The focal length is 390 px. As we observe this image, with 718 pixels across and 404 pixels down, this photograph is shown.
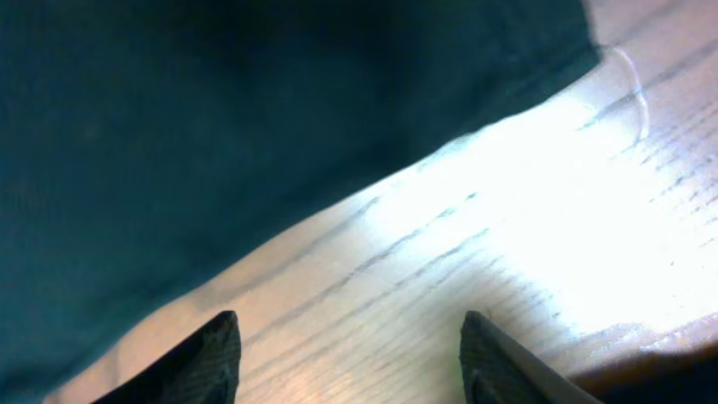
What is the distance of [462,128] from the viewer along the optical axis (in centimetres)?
11.9

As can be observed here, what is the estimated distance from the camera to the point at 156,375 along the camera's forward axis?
0.202ft

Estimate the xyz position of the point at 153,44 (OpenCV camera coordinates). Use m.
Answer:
(-0.062, -0.047, 0.114)

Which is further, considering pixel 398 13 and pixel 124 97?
pixel 124 97

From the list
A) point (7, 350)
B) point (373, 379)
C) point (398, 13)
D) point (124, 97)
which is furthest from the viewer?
point (7, 350)

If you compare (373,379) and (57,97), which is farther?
(373,379)

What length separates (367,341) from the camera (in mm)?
181

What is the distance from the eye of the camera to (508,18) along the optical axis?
0.102 m

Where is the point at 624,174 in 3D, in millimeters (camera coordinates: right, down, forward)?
(83, -9, 122)

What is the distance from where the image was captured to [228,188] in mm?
141

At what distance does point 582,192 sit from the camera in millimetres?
127

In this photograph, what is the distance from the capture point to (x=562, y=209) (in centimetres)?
13.1

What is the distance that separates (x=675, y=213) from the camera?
12.8cm

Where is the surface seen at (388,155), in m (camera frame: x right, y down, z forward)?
(0.010, -0.015, 0.127)

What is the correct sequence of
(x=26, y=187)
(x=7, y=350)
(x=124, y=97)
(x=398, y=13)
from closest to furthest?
1. (x=398, y=13)
2. (x=124, y=97)
3. (x=26, y=187)
4. (x=7, y=350)

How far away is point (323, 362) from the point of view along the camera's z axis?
0.195 metres

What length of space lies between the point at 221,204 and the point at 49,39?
7.3 cm

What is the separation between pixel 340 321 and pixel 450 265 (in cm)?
5.8

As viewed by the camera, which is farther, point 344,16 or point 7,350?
point 7,350

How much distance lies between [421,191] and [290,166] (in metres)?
0.046

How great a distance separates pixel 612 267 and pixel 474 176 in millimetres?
65
